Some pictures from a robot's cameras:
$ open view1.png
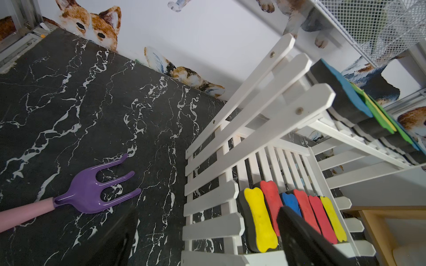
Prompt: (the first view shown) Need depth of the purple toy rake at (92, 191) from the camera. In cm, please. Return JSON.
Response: {"answer_cm": 24.0}

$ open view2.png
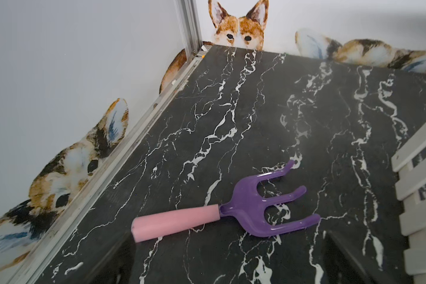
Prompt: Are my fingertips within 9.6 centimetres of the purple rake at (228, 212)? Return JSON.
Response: {"answer": false}

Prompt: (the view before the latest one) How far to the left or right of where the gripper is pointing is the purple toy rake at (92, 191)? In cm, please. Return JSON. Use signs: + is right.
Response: {"right_cm": -18.6}

